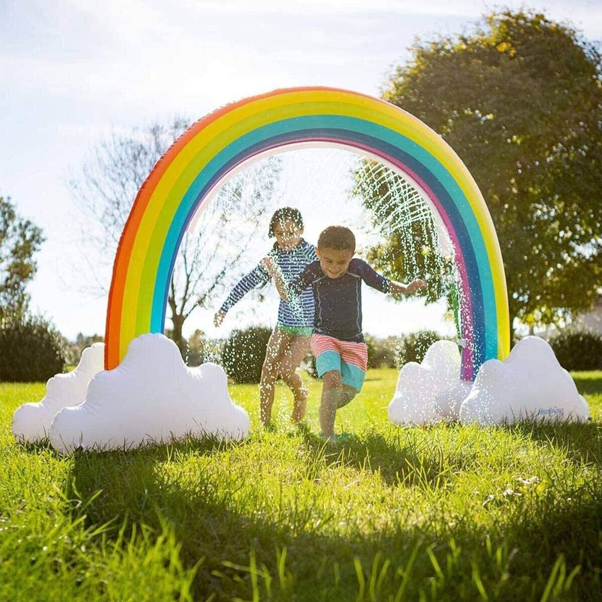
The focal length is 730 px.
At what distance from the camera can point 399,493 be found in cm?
289

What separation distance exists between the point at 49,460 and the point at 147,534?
1.64 meters

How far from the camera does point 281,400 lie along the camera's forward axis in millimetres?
6625

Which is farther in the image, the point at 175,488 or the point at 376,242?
the point at 376,242

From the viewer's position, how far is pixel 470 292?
207 inches

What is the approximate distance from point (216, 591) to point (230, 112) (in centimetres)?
318

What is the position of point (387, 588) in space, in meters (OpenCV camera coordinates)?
(0.23, 0.78, 1.96)

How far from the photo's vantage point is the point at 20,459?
3588 millimetres

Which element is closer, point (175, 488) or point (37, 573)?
point (37, 573)

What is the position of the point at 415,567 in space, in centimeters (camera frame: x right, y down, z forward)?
(33, 77, 209)

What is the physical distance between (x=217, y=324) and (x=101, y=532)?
7.70 feet

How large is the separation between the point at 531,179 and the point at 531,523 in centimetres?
1103

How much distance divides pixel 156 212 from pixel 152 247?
210 millimetres

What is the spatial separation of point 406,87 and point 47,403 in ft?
32.2

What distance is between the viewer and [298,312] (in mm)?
4980

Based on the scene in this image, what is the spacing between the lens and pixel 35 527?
2.42m

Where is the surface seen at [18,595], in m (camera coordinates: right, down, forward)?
(-0.76, 0.79, 1.96)

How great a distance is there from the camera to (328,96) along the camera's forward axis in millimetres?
4770

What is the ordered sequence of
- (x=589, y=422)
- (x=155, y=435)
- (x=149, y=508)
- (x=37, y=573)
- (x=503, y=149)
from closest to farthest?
(x=37, y=573), (x=149, y=508), (x=155, y=435), (x=589, y=422), (x=503, y=149)

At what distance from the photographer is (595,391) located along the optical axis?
30.4ft

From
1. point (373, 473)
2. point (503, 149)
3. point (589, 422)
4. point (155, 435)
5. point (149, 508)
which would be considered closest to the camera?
point (149, 508)

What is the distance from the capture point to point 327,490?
2865mm

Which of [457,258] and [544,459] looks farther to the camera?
[457,258]
